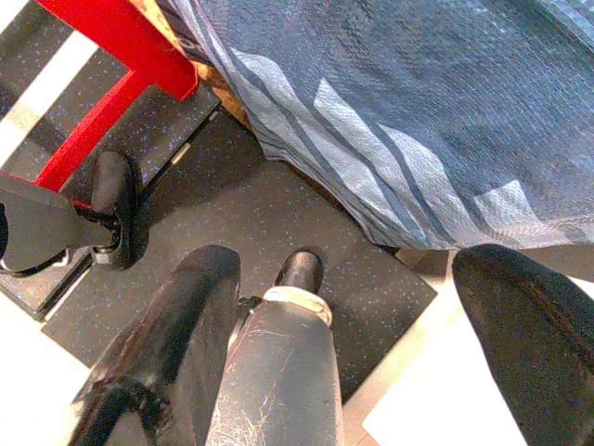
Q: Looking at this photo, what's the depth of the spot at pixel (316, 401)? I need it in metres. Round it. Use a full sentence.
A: From the viewpoint of this photo, the spot at pixel (316, 401) is 0.15 m away.
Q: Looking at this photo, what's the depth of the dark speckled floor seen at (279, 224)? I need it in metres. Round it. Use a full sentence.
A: From the viewpoint of this photo, the dark speckled floor seen at (279, 224) is 0.63 m away.
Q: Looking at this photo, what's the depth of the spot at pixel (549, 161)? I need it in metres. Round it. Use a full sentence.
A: From the viewpoint of this photo, the spot at pixel (549, 161) is 0.18 m away.
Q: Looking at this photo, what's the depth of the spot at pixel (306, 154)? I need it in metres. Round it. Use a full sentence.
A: From the viewpoint of this photo, the spot at pixel (306, 154) is 0.36 m away.
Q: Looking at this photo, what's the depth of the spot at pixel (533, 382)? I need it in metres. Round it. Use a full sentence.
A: From the viewpoint of this photo, the spot at pixel (533, 382) is 0.07 m away.
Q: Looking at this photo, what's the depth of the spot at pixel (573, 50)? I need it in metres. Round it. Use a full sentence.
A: From the viewpoint of this photo, the spot at pixel (573, 50) is 0.13 m away.
